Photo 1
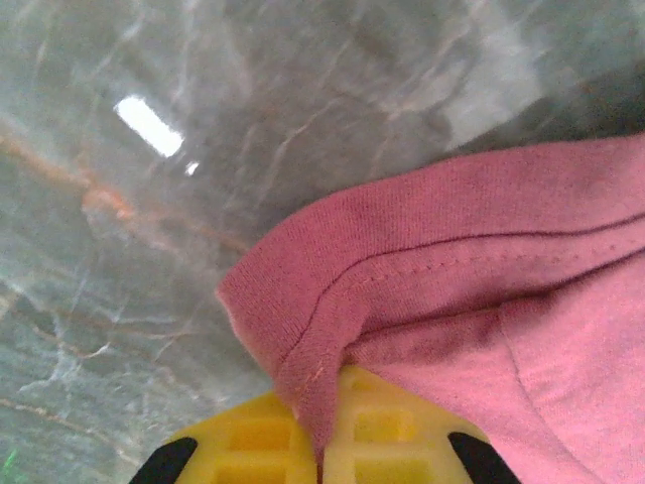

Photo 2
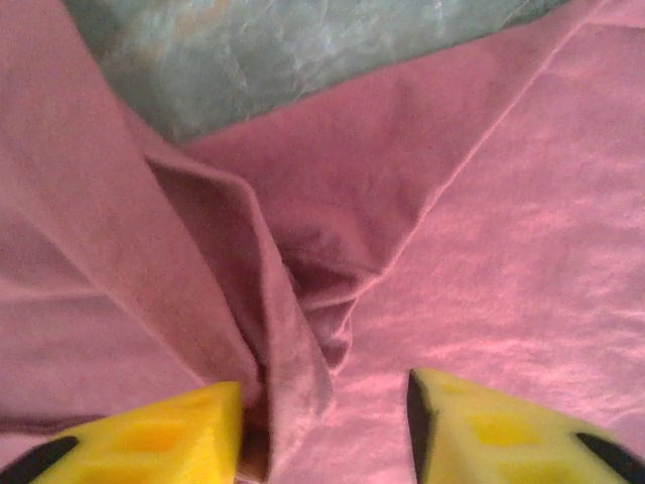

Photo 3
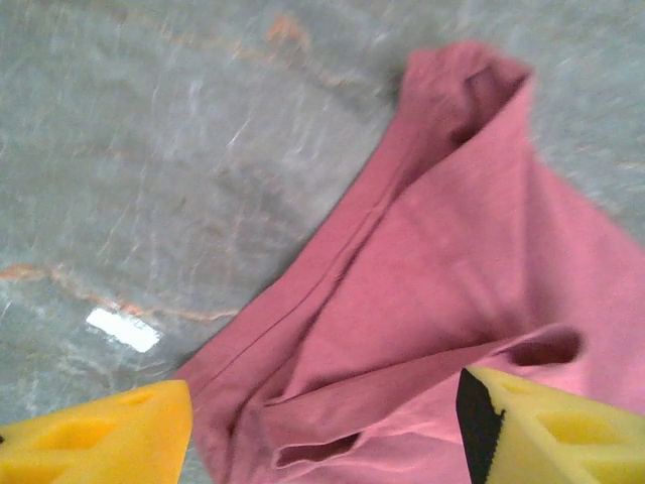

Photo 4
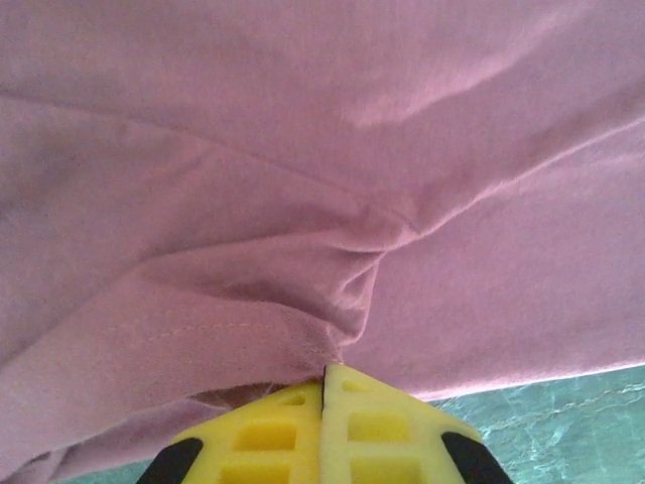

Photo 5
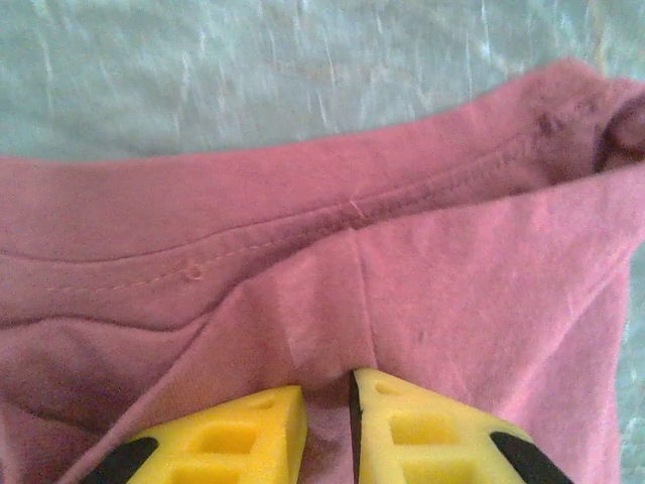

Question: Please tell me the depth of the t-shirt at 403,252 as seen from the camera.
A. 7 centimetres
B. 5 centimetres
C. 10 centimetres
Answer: C

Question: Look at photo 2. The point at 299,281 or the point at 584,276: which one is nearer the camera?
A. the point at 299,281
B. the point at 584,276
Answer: A

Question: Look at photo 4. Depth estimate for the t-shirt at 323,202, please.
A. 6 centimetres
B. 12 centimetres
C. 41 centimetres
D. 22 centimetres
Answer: B

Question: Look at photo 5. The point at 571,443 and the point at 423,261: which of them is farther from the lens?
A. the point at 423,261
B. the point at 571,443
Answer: B

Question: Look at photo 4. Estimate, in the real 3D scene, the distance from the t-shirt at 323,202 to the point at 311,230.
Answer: 1 centimetre

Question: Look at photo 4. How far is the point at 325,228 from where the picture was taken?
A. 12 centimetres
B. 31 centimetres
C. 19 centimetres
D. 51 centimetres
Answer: A

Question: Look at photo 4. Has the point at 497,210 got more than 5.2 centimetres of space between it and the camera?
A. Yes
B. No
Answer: A

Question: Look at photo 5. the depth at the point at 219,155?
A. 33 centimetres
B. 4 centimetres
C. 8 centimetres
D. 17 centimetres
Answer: C

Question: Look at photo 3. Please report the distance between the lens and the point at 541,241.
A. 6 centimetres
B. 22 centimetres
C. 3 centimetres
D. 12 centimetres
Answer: B

